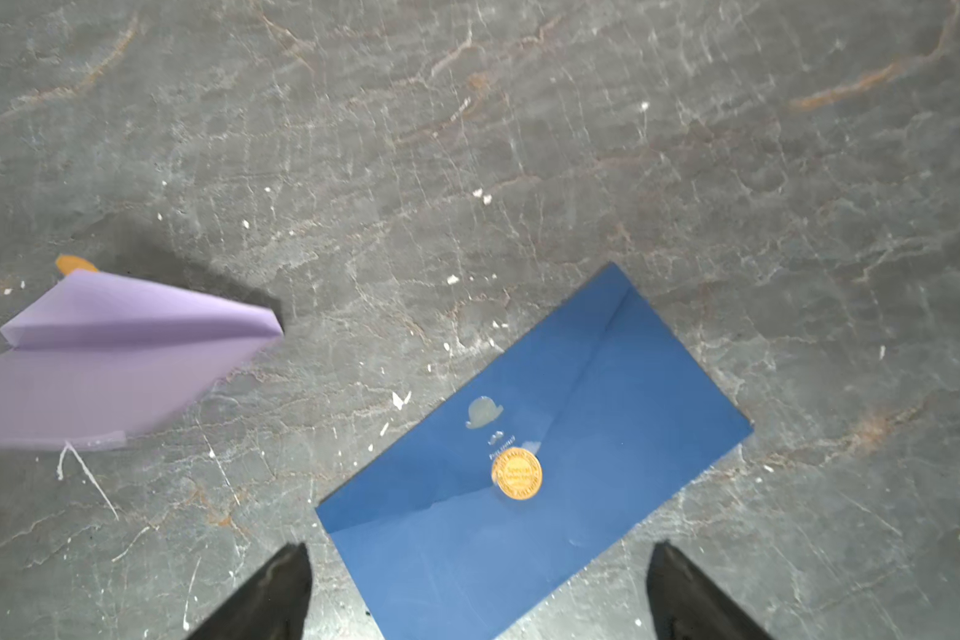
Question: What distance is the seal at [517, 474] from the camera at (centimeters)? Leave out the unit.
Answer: 22.8

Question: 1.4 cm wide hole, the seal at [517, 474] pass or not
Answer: No

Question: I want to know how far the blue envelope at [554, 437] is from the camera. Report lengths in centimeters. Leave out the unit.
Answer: 22.9

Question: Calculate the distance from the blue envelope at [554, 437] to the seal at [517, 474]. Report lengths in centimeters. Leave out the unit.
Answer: 2.8

